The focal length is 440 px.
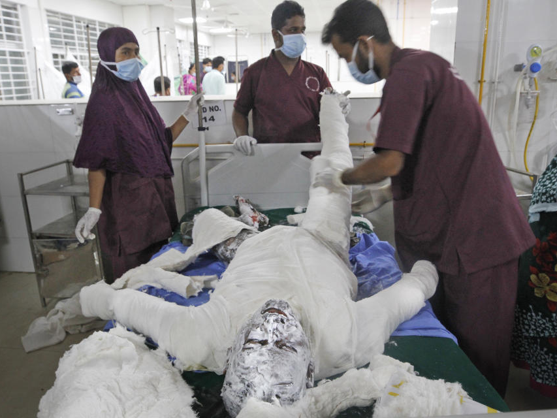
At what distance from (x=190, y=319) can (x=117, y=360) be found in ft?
0.75

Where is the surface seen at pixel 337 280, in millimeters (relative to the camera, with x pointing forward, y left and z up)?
(1495, -202, -243)

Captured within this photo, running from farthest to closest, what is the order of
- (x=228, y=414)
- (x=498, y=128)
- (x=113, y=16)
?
(x=113, y=16) → (x=498, y=128) → (x=228, y=414)

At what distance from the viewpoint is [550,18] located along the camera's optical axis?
292 cm

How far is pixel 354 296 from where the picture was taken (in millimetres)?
1613

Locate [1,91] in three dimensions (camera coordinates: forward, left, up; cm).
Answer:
(528, 335, 143)

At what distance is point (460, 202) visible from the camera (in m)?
1.55

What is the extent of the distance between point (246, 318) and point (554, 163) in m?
1.46

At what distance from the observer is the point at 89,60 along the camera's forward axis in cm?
350

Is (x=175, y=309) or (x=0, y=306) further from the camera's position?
(x=0, y=306)

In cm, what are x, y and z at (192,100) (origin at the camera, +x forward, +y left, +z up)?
(264, 51, 65)

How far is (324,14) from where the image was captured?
8706 millimetres

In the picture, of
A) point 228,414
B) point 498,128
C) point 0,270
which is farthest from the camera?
point 0,270

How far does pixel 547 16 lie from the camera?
2920 millimetres

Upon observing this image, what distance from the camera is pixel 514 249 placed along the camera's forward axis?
4.97ft

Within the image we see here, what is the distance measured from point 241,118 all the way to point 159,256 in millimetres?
1238

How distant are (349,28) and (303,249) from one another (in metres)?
0.80

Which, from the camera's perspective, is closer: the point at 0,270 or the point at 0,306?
the point at 0,306

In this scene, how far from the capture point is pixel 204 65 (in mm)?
6430

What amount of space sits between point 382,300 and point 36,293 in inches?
117

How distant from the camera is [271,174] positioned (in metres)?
2.87

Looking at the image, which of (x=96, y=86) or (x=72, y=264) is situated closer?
(x=96, y=86)

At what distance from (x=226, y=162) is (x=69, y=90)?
2395 mm
